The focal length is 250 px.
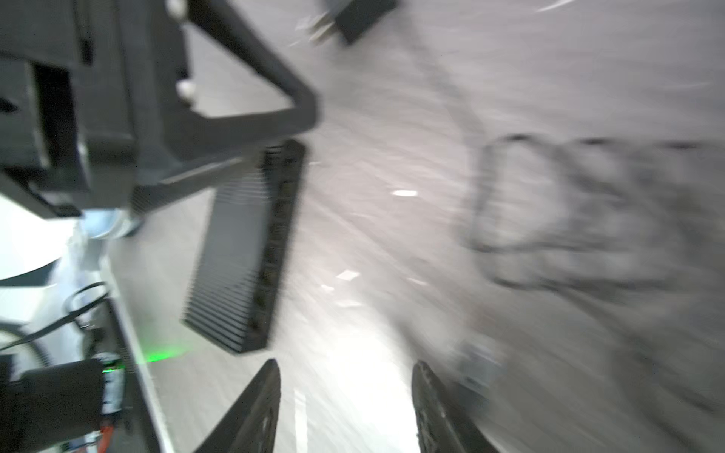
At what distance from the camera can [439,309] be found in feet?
0.42

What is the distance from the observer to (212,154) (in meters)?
0.08

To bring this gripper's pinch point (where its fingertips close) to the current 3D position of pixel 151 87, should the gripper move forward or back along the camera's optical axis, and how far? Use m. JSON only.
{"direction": "back", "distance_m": 0.031}

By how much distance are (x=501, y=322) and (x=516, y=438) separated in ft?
0.14

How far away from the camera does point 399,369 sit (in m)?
0.13

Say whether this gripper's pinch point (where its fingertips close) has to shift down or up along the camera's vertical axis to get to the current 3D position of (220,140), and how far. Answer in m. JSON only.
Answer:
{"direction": "up", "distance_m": 0.076}

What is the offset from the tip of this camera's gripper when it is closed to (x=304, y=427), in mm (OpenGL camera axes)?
(-24, -63, -60)

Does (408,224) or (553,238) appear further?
(408,224)

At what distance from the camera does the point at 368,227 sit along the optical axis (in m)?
0.15

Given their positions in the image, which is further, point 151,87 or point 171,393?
point 171,393

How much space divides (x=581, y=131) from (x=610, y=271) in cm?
5.7

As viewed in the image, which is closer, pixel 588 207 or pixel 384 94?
pixel 588 207

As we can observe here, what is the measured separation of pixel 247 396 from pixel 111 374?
0.28 metres

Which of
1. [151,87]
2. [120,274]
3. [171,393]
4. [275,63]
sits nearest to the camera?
[151,87]

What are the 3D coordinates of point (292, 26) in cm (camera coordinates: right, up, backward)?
(-4.8, 16.7, -22.4)

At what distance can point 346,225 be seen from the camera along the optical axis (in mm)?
163

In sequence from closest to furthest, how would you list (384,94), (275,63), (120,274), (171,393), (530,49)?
1. (275,63)
2. (530,49)
3. (384,94)
4. (171,393)
5. (120,274)

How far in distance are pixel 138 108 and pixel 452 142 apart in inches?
5.26

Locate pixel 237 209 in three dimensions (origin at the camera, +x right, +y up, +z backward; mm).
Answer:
(-80, 13, -186)

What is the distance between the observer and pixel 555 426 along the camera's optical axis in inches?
3.94

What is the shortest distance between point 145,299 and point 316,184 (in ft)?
0.78

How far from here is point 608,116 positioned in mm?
108

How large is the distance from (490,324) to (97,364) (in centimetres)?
34.4

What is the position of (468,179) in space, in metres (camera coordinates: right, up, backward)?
(0.063, 0.024, -0.131)

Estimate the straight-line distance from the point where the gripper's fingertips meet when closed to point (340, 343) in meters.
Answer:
0.06

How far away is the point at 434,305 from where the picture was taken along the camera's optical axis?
5.10 inches

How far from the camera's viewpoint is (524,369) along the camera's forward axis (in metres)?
0.11
